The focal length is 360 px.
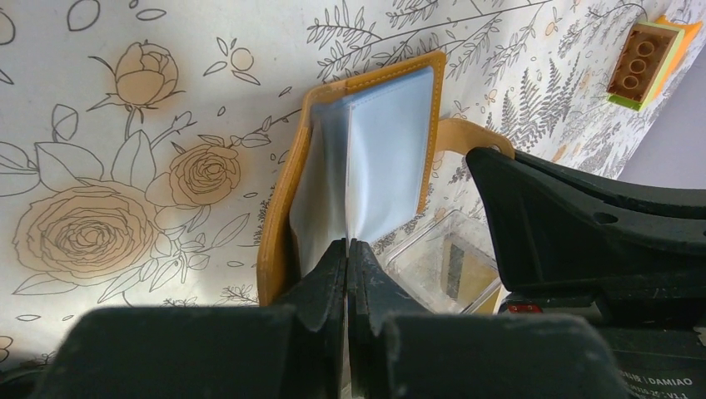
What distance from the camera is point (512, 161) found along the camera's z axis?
0.600 ft

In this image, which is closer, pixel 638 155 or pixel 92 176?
pixel 92 176

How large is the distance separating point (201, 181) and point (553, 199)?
5.97 inches

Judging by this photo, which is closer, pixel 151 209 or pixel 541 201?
pixel 151 209

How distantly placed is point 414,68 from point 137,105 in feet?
0.368

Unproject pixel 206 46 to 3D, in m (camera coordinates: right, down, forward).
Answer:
(-0.046, -0.048, 0.109)

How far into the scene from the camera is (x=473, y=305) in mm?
220

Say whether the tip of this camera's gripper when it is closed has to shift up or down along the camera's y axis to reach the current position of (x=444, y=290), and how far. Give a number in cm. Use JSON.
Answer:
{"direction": "down", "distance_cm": 4.1}

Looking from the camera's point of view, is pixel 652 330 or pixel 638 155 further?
pixel 638 155

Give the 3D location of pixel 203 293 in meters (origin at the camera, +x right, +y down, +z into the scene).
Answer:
(-0.070, 0.042, 0.164)

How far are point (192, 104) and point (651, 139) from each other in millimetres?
722

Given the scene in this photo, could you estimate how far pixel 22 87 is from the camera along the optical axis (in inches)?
3.49

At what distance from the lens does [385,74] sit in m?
0.154

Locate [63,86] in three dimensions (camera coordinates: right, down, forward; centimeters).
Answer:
(-7.7, -3.1, 9.3)

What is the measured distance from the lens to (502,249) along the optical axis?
195 millimetres

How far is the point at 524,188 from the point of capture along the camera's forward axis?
0.582ft

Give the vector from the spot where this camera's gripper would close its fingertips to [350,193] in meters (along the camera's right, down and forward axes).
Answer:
(0.000, -0.024, 0.023)

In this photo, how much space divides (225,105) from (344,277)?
7.2 centimetres

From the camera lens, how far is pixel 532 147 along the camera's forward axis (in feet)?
1.022

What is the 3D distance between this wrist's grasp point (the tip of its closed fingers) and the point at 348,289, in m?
0.059

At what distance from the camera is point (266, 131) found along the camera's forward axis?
139 millimetres

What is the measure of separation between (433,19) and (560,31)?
12.9 cm

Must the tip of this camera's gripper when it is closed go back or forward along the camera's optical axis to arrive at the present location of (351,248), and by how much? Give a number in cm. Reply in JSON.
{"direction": "back", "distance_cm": 2.2}

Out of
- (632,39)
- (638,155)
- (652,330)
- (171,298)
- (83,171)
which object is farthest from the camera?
(638,155)

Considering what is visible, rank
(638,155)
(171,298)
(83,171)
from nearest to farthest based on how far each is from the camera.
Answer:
(83,171)
(171,298)
(638,155)

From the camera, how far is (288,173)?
12.7 cm

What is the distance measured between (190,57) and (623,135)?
571 millimetres
